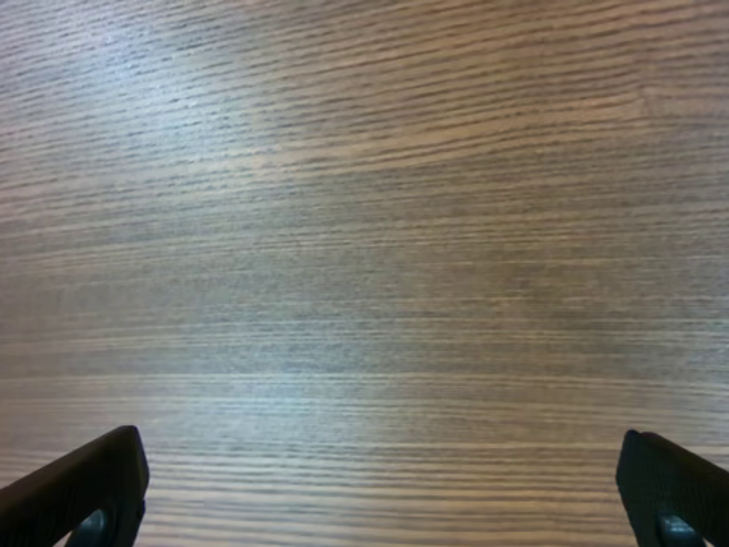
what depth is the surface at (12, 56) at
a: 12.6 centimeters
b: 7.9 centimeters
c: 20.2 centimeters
c

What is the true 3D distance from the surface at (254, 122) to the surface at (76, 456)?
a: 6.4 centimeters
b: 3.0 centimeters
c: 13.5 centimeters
c

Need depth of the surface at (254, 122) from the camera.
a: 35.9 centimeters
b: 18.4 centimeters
b

